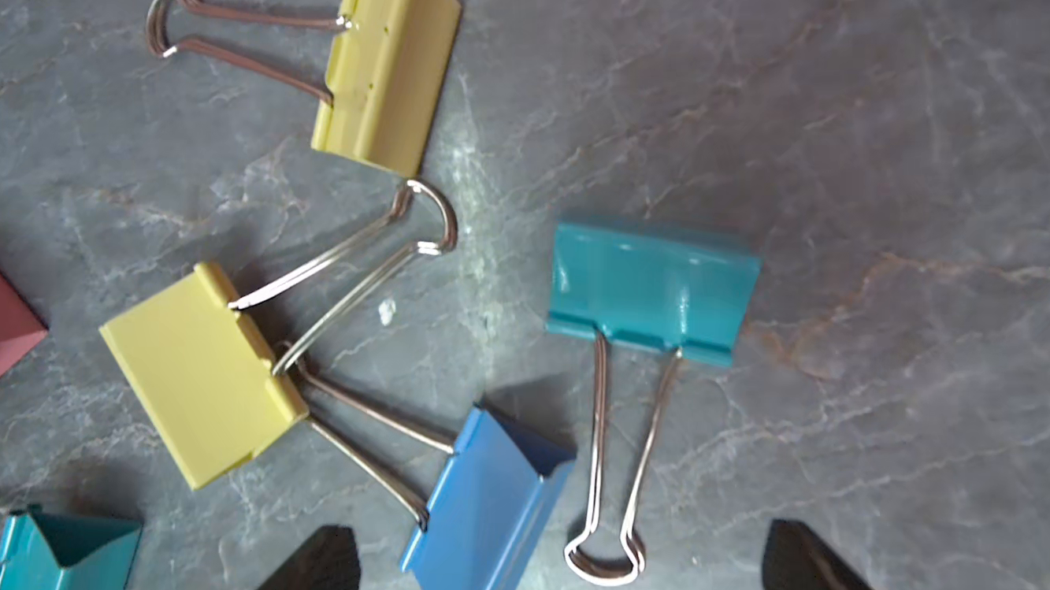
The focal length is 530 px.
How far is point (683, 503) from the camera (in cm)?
15.2
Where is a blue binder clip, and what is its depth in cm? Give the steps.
Position in the image: (649, 286)
Edge pixels: (617, 585), (660, 227)
Size in the image = √((660 - 617)² + (585 - 227)²) = 361 px
Real size ≈ 9.8 cm
Distance from the camera = focal length × real size / size in the image = 530 × 9.8 / 361 = 14.4 cm
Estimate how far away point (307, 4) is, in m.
0.17
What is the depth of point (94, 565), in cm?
16.1
